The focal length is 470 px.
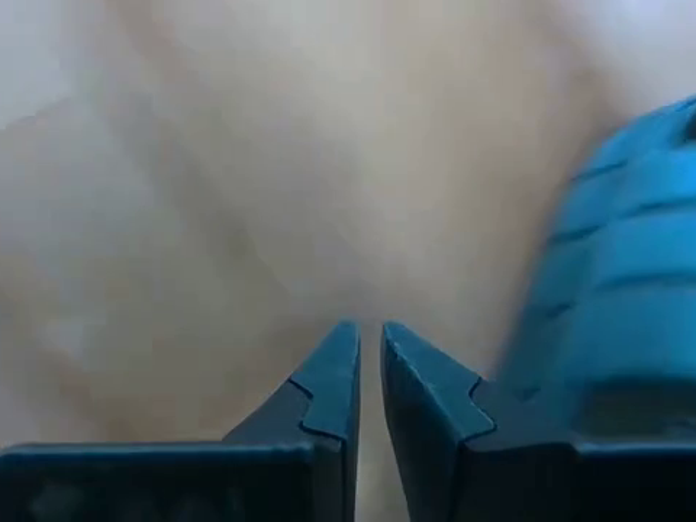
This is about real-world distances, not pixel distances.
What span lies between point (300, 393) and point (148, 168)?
0.058 meters

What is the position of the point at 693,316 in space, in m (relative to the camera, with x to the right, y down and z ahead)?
(0.072, 0.012, 0.100)

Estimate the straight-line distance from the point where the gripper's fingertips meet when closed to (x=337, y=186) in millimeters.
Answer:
38

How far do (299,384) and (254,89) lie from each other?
6.9cm

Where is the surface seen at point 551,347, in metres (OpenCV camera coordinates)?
(0.050, 0.021, 0.117)

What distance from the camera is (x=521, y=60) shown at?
13.8 cm

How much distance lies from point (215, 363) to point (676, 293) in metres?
0.101

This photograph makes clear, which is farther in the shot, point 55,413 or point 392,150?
point 392,150

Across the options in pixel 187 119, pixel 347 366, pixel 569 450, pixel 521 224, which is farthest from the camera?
pixel 521 224

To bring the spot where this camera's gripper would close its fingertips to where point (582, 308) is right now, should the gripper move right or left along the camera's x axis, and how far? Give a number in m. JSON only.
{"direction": "right", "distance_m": 0.050}

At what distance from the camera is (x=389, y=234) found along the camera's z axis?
4.63 inches

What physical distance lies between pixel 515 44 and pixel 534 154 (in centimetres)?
3.3

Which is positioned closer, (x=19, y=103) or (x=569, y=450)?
(x=569, y=450)

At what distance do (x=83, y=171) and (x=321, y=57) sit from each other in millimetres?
60

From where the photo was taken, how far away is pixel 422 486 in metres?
0.075

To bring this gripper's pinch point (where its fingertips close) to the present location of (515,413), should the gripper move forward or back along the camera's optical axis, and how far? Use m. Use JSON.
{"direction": "back", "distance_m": 0.044}

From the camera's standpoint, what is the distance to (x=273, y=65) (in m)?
0.109

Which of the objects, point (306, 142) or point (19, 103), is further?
point (306, 142)

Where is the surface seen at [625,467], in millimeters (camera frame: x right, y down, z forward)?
(21, 15, 35)

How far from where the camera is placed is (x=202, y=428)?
0.317ft

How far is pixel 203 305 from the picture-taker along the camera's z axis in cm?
9.9

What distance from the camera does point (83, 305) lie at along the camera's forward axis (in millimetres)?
90

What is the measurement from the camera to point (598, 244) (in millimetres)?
123

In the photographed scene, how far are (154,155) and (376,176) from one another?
0.051 m

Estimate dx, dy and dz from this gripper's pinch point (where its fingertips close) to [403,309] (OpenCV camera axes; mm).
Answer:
(6, -7, 8)

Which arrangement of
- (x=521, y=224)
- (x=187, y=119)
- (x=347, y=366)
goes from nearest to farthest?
(x=347, y=366), (x=187, y=119), (x=521, y=224)

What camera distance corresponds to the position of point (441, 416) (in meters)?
0.066
